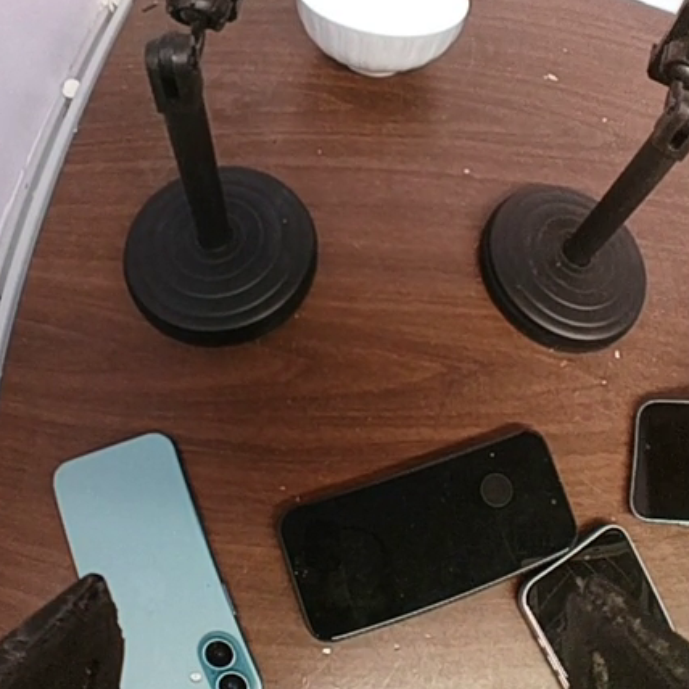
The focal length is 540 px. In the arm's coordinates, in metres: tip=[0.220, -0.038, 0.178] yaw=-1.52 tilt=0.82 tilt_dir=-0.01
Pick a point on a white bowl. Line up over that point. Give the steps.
White bowl: pixel (382, 8)
Going straight down, the gripper lands at: (321, 574)
Offset right in the image: about 0.037 m
Offset up in the image: about 0.374 m
Image right, in the arm's axes = (cos(yaw), sin(yaw)) = (cos(-1.52), sin(-1.52)) = (0.051, -0.999)
Image up, in the arm's axes = (-sin(yaw), cos(yaw)) = (0.999, 0.051)
Move = offset right * image right + offset up * image up = 0.037 * (0.051, -0.999) + 0.374 * (0.999, 0.051) = (0.376, -0.018) m
Goal = tip + move = (0.220, -0.038) + (0.376, -0.018) = (0.596, -0.056) m
Length of the move = sqrt(0.376^2 + (-0.018)^2) = 0.376 m
Lined up already (within 0.02 m)? 0.376 >= 0.02, so no
